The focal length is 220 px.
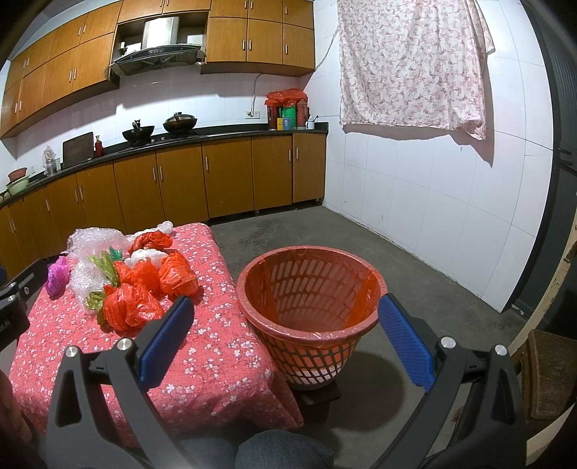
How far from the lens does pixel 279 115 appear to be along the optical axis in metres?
2.111

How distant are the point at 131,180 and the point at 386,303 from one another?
1.877 meters

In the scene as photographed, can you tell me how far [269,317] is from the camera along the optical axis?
1.697ft

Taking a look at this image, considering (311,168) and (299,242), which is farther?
(311,168)

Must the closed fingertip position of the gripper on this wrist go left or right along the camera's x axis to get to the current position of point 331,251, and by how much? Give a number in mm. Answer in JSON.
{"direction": "right", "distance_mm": 103}

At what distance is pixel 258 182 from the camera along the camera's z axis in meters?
1.892

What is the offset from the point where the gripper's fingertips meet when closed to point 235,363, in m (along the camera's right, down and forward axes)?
(-0.068, 0.128, 0.117)

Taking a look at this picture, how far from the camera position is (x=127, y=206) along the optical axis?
4.752 feet

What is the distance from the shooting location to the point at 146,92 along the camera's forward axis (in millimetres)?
1514

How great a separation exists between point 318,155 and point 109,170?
188.4 cm

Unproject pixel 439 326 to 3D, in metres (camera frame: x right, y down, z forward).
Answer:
(0.723, 0.431, 0.808)

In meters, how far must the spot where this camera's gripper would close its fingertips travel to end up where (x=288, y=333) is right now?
0.190

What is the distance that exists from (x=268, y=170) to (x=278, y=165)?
10.2 centimetres

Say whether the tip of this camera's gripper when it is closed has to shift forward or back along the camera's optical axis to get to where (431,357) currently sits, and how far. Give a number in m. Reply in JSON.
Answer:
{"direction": "back", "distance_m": 0.072}

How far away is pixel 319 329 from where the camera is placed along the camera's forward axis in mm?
549

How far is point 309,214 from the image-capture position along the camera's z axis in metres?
2.081

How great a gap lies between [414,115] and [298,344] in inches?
54.55

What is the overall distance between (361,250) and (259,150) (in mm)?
1161

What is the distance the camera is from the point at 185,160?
154.3 centimetres

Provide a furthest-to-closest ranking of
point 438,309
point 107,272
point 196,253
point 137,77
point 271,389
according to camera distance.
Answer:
point 137,77, point 438,309, point 196,253, point 107,272, point 271,389

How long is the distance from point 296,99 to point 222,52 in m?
0.923

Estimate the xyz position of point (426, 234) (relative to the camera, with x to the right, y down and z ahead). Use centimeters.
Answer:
(91.3, -0.7, 124.5)

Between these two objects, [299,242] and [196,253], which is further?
[299,242]

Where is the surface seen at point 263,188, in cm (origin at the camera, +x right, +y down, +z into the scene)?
(-21.5, -42.3, 193.5)

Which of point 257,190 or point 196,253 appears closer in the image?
point 196,253

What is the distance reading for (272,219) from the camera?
1985 mm

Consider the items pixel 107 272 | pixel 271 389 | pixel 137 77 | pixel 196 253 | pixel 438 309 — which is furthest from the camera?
pixel 137 77
